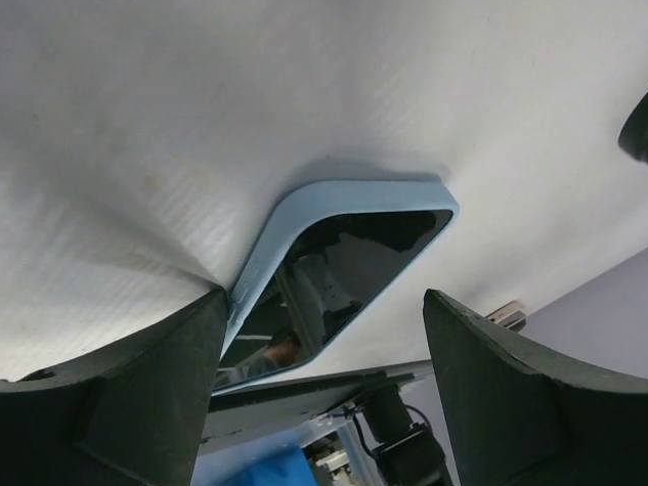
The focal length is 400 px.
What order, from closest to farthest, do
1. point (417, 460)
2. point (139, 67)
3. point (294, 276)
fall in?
point (139, 67) → point (294, 276) → point (417, 460)

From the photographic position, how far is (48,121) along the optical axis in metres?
0.069

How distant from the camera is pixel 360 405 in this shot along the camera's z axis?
56.9 centimetres

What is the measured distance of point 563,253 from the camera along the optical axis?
372 millimetres

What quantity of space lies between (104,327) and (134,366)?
0.216 feet

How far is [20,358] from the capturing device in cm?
12.7

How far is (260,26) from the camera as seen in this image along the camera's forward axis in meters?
0.071

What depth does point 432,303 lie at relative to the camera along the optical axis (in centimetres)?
13.1

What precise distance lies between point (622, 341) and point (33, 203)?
0.856 meters

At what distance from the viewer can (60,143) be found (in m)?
0.074

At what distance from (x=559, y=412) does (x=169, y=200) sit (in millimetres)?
90

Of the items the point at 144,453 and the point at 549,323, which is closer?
the point at 144,453

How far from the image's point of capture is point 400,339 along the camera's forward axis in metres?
0.378

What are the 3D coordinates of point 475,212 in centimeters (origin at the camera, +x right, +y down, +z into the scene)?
(7.2, -1.5, 19.0)

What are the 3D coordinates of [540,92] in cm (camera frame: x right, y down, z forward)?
(6.9, -4.8, 12.8)

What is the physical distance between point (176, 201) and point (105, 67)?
0.123 ft

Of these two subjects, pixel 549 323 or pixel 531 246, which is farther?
pixel 549 323

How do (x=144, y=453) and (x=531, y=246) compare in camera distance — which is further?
(x=531, y=246)

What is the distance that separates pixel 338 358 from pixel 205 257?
0.229m

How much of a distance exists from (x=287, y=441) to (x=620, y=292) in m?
0.650

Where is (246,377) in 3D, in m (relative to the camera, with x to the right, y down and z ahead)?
(-0.045, 0.078, 0.231)

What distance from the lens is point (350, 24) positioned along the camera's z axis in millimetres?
79

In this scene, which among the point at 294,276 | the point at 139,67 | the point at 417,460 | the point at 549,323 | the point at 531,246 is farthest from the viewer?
the point at 549,323
